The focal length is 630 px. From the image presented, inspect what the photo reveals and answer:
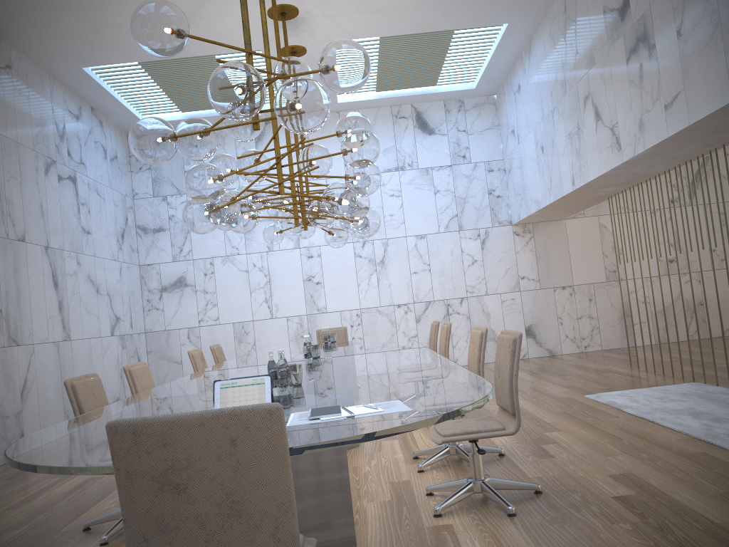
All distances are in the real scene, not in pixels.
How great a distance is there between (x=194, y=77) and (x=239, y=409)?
9.10m

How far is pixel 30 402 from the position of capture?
745 cm

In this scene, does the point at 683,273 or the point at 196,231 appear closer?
the point at 196,231

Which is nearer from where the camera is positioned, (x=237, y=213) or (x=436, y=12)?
(x=237, y=213)

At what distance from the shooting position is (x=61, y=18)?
7.40m

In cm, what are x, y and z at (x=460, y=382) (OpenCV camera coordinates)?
(45, 51, 295)

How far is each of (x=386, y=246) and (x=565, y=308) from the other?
3.53 meters

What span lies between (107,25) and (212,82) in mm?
5690

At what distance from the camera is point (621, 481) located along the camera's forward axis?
3.90 meters

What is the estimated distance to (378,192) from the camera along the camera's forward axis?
11.9 meters

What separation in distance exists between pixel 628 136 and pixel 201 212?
4585 mm

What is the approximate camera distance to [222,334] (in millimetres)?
11678

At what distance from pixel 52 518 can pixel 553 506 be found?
3.42 m

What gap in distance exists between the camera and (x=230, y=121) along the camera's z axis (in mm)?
4199

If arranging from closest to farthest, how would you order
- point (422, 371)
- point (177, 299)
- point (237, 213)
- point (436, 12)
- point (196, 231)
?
point (422, 371) < point (196, 231) < point (237, 213) < point (436, 12) < point (177, 299)

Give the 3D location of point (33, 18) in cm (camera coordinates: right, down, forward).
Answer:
(-385, -295, 733)

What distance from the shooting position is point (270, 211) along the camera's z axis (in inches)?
241

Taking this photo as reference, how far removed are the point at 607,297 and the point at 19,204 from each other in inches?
383

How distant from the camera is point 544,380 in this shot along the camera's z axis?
8.60 meters

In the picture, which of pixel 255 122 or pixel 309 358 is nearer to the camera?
pixel 255 122

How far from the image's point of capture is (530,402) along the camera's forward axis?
7.00 metres

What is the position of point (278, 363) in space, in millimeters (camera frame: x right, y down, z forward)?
(-484, 508, 3564)

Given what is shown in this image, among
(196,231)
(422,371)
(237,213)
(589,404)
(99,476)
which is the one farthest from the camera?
(589,404)
